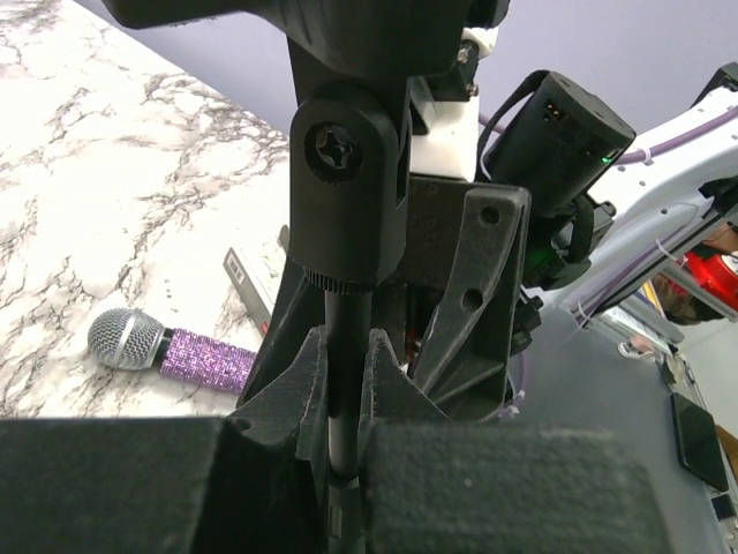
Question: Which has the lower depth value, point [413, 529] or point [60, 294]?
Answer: Out of point [413, 529] and point [60, 294], closest to the camera is point [413, 529].

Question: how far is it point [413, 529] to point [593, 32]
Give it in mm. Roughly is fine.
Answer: The estimated distance from point [593, 32] to point [413, 529] is 686 mm.

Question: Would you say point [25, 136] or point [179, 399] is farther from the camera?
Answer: When point [25, 136] and point [179, 399] are compared by camera distance, the farther is point [25, 136].

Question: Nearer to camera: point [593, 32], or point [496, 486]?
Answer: Looking at point [593, 32] and point [496, 486], what sits nearer the lens is point [496, 486].

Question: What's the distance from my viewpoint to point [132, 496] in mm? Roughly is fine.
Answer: The depth of point [132, 496] is 31 mm.

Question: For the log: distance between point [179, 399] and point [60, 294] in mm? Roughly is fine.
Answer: Going straight from point [179, 399] to point [60, 294] covers 139 mm.

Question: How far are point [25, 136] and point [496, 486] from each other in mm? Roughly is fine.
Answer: The segment joining point [25, 136] and point [496, 486] has a length of 610 mm.

